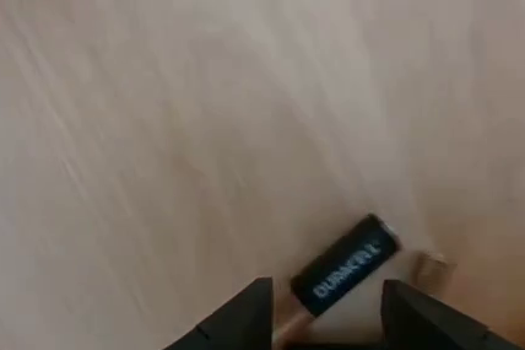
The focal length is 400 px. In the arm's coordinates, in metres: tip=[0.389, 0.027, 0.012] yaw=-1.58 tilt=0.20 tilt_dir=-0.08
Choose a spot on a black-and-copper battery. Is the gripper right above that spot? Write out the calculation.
Black-and-copper battery: at (366, 247)
Where the gripper would land: (328, 285)
Offset right in the image ≈ 0.011 m
Offset up in the image ≈ 0.011 m
Image right, in the arm's axes = (cos(yaw), sin(yaw)) = (cos(-1.58), sin(-1.58)) = (-0.009, -1.000)
Image up, in the arm's axes = (-sin(yaw), cos(yaw)) = (1.000, -0.009)
Move = offset right * image right + offset up * image up = 0.011 * (-0.009, -1.000) + 0.011 * (1.000, -0.009) = (0.011, -0.011) m
Target = tip + move = (0.389, 0.027) + (0.011, -0.011) = (0.400, 0.016) m
Length of the move = sqrt(0.011^2 + (-0.011)^2) = 0.016 m
Lined up (within 0.02 m)? 0.016 < 0.02, so yes
